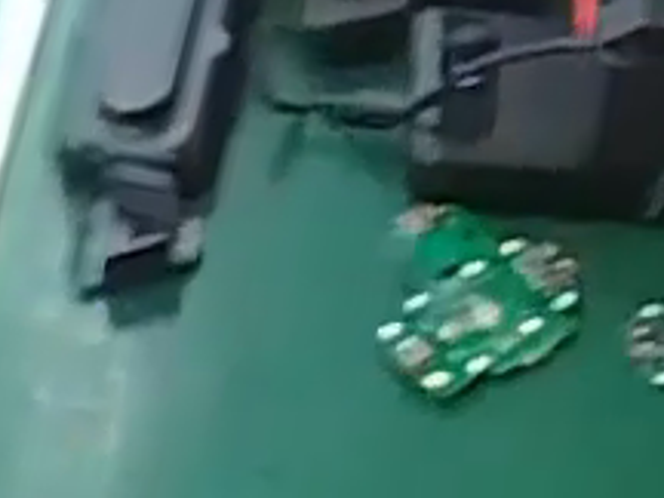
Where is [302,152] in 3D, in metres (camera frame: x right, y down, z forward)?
(-0.009, -0.031, 0.560)

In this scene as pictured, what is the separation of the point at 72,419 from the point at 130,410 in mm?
18

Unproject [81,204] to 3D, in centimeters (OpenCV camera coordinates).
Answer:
(-7.6, -1.4, 53.6)

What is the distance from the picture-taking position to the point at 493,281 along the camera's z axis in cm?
52.6

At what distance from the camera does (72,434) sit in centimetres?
50.5

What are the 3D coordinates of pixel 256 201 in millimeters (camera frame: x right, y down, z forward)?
(-24, -15, 549)

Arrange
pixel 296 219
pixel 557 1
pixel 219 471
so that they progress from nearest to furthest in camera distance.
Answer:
pixel 219 471
pixel 296 219
pixel 557 1

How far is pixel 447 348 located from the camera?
1.677 feet

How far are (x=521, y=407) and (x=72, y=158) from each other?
0.157 m

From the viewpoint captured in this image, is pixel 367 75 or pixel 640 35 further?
pixel 367 75

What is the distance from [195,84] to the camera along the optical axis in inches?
21.91

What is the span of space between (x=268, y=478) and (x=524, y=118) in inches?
5.37

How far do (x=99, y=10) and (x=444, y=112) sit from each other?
0.391ft

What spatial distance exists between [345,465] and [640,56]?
0.149m

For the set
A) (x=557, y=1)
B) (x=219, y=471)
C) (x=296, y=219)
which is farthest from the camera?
(x=557, y=1)

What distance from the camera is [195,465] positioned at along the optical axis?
1.620 ft

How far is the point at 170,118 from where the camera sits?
0.547 metres

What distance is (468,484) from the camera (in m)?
0.490

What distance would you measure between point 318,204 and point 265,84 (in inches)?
1.88

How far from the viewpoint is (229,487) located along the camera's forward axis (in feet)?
1.613

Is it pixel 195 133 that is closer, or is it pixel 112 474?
pixel 112 474

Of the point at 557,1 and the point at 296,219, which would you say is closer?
the point at 296,219

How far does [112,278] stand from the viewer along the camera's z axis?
522 millimetres
